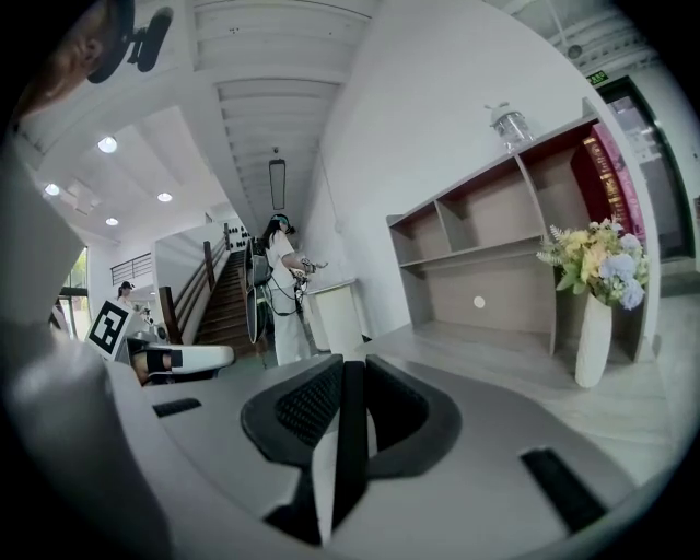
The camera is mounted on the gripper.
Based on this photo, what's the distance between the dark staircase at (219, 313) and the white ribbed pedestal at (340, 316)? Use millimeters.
3344
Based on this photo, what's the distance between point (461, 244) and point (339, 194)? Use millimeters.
1392
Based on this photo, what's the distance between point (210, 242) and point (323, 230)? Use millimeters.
4329
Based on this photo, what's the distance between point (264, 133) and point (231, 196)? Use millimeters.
1210
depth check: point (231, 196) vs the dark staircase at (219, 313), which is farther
dark staircase at (219, 313)
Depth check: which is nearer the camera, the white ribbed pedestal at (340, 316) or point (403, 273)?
point (403, 273)
